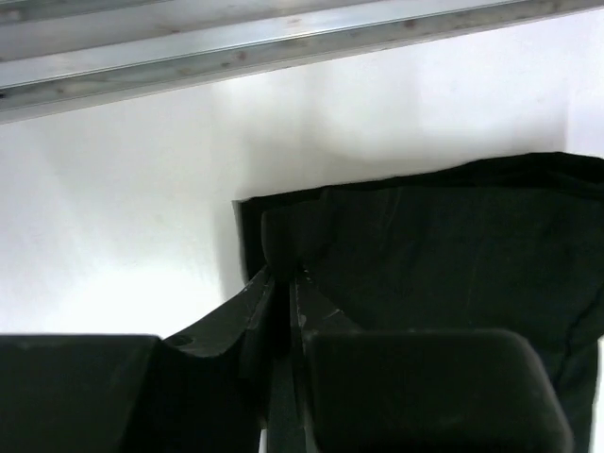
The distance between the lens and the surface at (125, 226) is 17.8 cm.
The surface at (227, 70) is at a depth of 17.1 cm.
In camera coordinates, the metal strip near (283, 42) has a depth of 17.7 cm.
